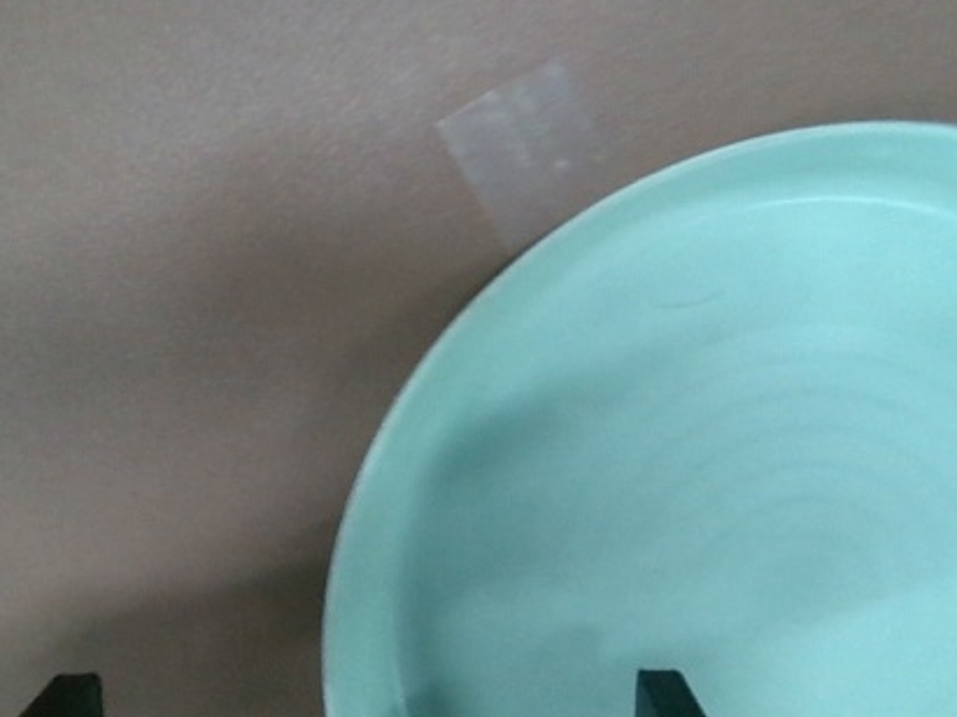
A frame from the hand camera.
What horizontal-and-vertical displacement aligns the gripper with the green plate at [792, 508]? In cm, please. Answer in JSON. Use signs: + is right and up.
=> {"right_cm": 7.8, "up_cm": 3.3}
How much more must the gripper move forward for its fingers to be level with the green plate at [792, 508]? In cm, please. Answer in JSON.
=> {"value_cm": 0.5}
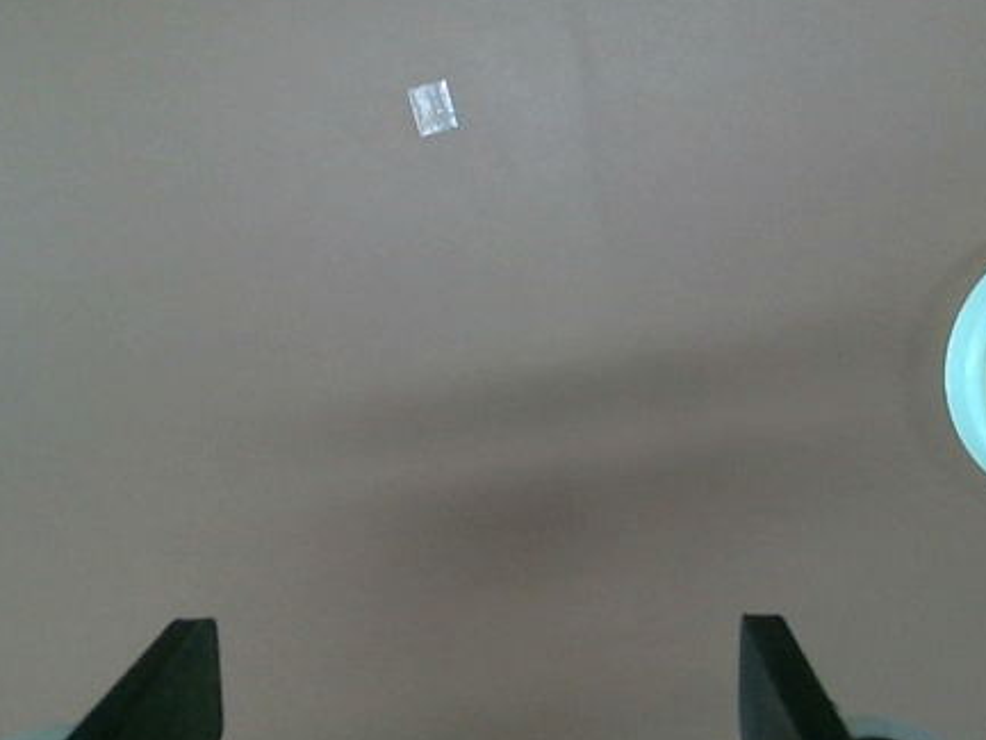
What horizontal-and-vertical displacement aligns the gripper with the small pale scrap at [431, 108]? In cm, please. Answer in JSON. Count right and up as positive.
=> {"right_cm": -5.3, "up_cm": 14.7}
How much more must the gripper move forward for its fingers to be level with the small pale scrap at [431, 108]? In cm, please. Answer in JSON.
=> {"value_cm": 38.1}
